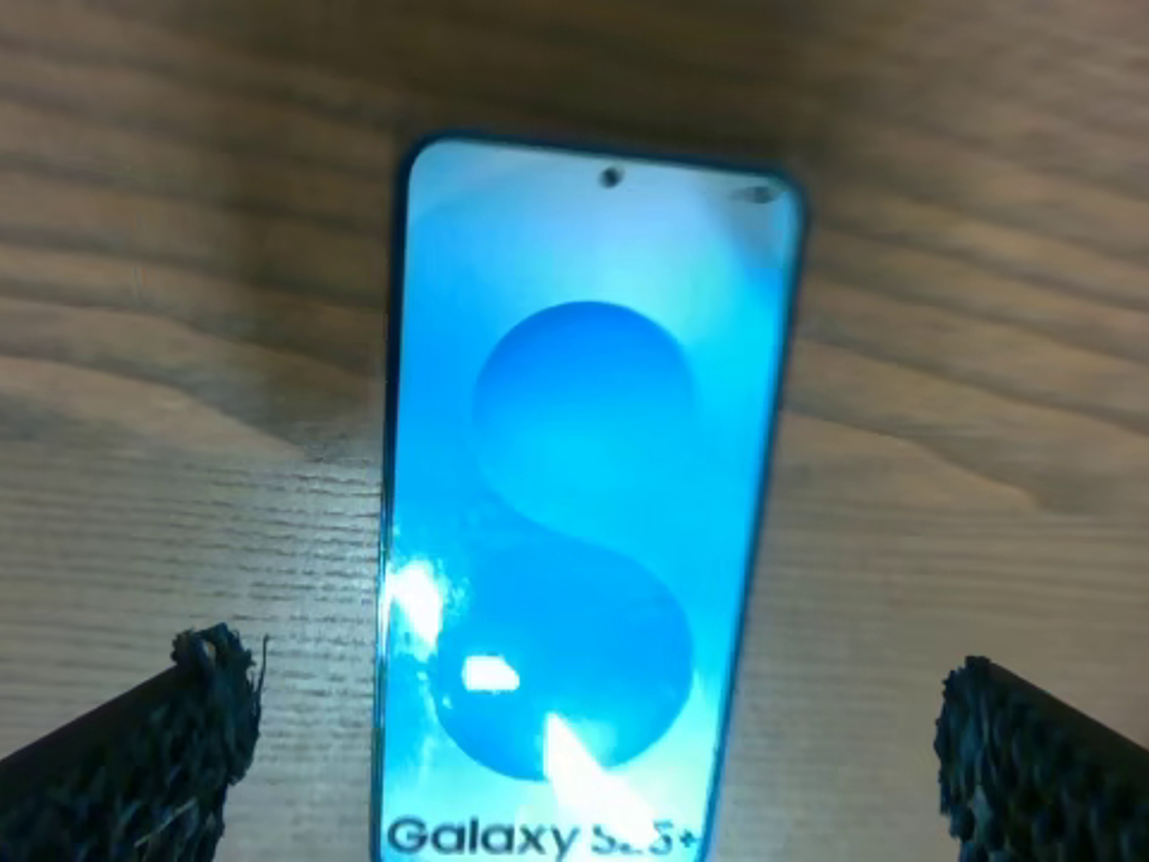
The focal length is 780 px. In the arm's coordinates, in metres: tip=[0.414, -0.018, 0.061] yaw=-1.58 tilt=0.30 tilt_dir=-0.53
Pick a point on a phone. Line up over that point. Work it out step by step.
Phone: at (599, 264)
Spot straight below the gripper: (545, 541)
Offset right in the image ≈ 0.010 m
Offset up in the image ≈ 0.053 m
Image right, in the arm's axes = (cos(yaw), sin(yaw)) = (cos(-1.58), sin(-1.58)) = (-0.009, -1.000)
Image up, in the arm's axes = (-sin(yaw), cos(yaw)) = (1.000, -0.009)
Move = offset right × image right + offset up × image up = 0.010 × (-0.009, -1.000) + 0.053 × (1.000, -0.009) = (0.053, -0.010) m
New position = tip + move = (0.414, -0.018) + (0.053, -0.010) = (0.467, -0.028) m
Length of the move = √(0.053² + (-0.010)²) = 0.054 m
Lined up to begin with (within 0.02 m)? 0.054 ≥ 0.02, so no
